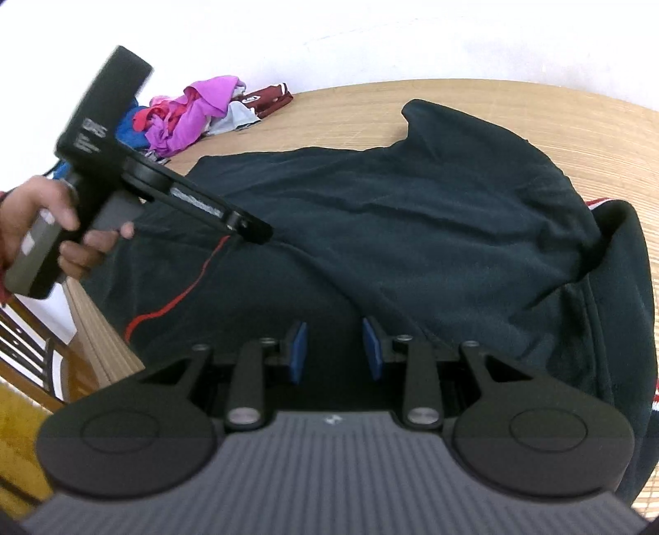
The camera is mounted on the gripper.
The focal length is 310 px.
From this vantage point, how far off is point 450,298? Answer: 19.2 cm
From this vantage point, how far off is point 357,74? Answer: 71.8 cm
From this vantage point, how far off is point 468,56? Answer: 54.4 cm
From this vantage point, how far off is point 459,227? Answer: 23.7 cm
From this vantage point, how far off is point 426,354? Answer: 9.4 cm
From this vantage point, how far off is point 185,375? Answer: 7.6 cm
